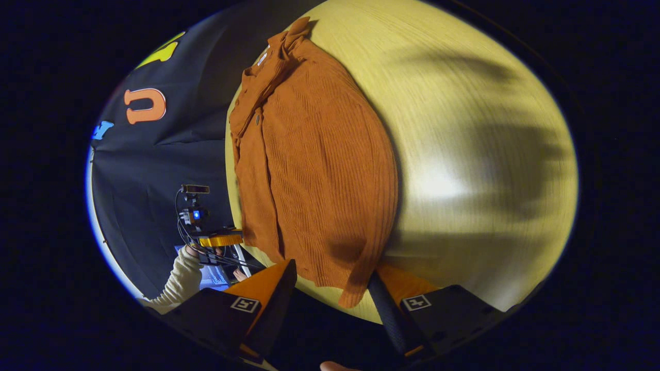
Checking: how far is the point at <294, 109> from my camera right now (centimeters)?
Around 18.0 cm
Are the camera and the point at <412, 147> more than 5 cm apart? Yes or no?
Yes
I need to know which is nearer the camera, the point at <410, 170> or the point at <228, 84>.
The point at <410, 170>
For the point at <295, 170> and the point at <395, 175>, whose distance to the camera is larger?
The point at <295, 170>
Camera-to-point at <431, 247> range (centimeters)?
Around 9.8 cm
Let me check the distance from the point at <295, 170> to the point at <412, 147>. I need it in centimeters.
Around 12.9 cm
